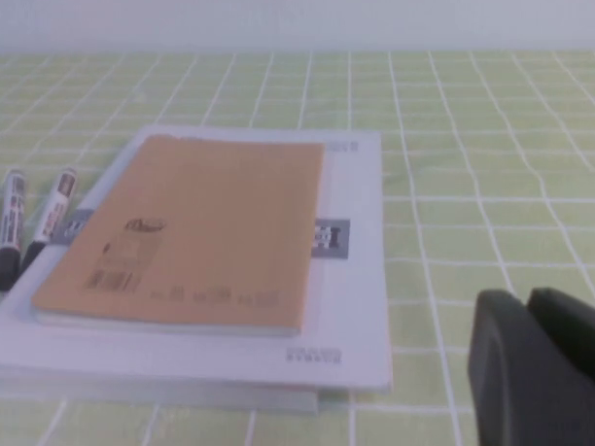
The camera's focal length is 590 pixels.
1. So how far away from us is the surface at [520, 209] in this picture? Roughly is fine.
About 430 mm from the camera.
2. What is the distance between the camera and the white book at [358, 309]? Roughly is fine.
316 mm from the camera.
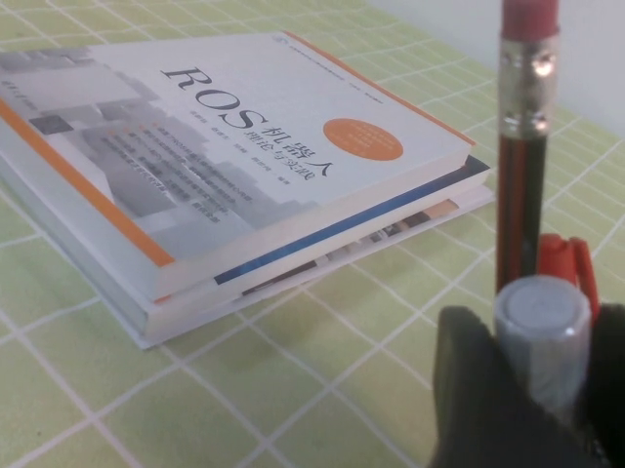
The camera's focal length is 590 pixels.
3. So how far away from us is the pencil at [524, 146] in this picture? Roughly is fine.
About 91 mm from the camera.
4. What is the distance between the camera and the grey-capped pen at [544, 327]? Roughly is fine.
92 mm from the camera.
